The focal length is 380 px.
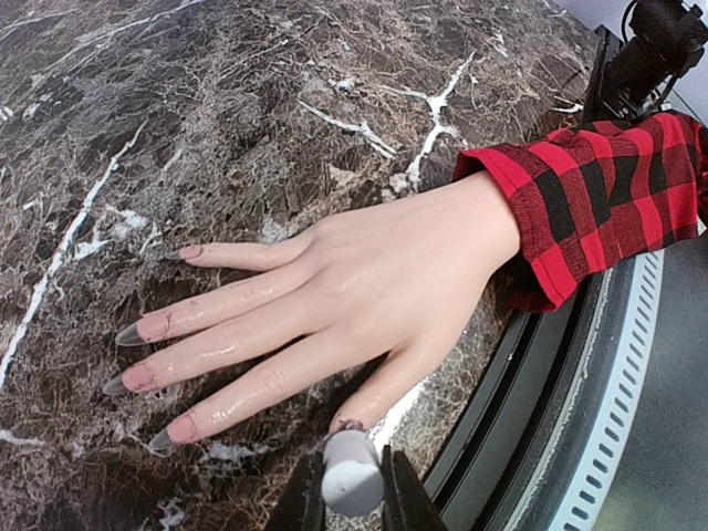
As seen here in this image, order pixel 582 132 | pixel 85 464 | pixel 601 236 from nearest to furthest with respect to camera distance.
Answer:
pixel 85 464 < pixel 601 236 < pixel 582 132

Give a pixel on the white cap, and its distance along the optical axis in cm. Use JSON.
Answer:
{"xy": [352, 478], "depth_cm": 7.9}

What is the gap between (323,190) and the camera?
0.205 m

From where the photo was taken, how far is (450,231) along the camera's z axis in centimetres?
17.0

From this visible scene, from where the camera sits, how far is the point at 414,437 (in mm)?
167

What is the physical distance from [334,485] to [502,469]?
0.135m

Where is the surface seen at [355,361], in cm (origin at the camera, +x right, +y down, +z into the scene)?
(0.4, 3.8, 15.1)

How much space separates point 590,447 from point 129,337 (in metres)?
0.250

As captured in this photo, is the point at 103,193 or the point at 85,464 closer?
the point at 85,464

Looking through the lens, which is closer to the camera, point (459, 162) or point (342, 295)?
point (342, 295)

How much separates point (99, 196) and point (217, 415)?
13.7 cm

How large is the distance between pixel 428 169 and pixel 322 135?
0.224 ft

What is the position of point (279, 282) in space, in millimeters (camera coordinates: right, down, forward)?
(-27, 6, 157)

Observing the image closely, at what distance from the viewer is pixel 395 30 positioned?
0.279m

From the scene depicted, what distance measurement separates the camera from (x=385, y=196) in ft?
0.696

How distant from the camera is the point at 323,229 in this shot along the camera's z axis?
172 millimetres

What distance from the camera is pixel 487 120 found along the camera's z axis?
0.258 metres

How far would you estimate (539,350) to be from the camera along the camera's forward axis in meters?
0.198
